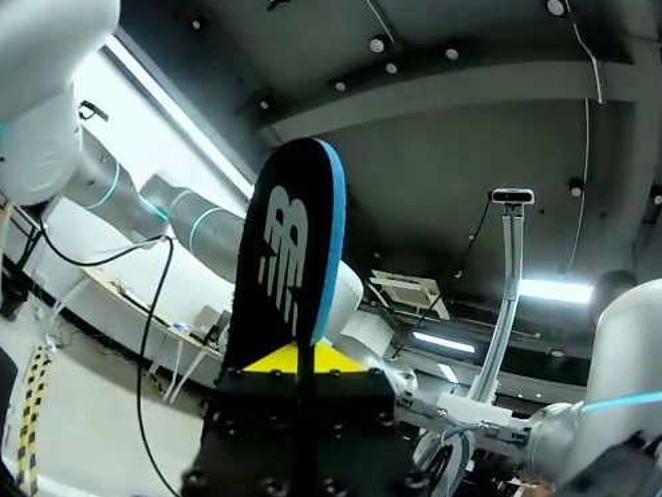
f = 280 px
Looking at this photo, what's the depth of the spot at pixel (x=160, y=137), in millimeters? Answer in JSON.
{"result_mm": 2488}

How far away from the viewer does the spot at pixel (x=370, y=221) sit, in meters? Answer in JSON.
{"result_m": 3.898}

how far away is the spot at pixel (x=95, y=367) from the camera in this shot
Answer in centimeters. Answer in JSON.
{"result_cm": 168.5}

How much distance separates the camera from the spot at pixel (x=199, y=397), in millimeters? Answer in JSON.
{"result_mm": 2861}

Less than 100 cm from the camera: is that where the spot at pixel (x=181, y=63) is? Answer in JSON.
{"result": false}

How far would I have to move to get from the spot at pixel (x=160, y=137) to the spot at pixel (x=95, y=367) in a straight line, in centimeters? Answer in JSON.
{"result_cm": 246.3}

